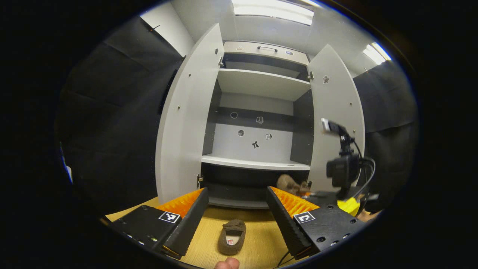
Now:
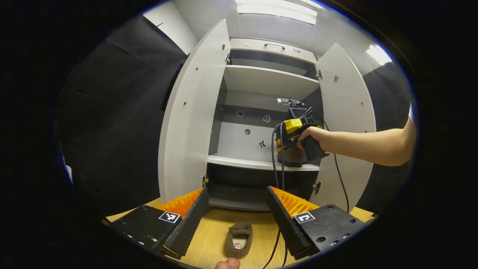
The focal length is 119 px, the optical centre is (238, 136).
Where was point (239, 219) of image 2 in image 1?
[233, 216]
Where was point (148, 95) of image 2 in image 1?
[145, 97]
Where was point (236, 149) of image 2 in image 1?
[230, 150]
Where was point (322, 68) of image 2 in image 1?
[314, 70]
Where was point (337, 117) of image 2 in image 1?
[326, 117]
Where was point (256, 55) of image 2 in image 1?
[249, 58]
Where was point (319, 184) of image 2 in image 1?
[310, 183]
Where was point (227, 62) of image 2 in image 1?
[221, 65]
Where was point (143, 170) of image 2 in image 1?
[141, 170]
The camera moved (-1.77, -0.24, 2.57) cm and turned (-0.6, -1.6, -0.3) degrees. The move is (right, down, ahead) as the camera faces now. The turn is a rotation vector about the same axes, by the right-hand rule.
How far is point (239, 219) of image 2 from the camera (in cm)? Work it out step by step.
Match in image 1: (233, 216)
Lens distortion: too large to triangulate
Depth by eye ≈ 40.9 cm
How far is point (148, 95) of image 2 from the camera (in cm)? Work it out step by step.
Match in image 1: (145, 97)
Lens distortion: too large to triangulate
Depth by eye ≈ 65.9 cm
